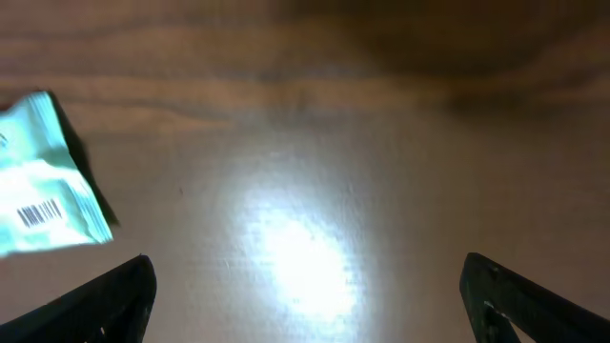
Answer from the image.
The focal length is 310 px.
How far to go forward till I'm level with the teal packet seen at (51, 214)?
Around 73 millimetres
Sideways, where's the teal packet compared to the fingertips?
Left: 141 millimetres
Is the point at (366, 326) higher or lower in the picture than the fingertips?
Lower
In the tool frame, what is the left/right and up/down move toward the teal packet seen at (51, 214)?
Left: 141 millimetres and down: 23 millimetres
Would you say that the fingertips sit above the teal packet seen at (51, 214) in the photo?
No
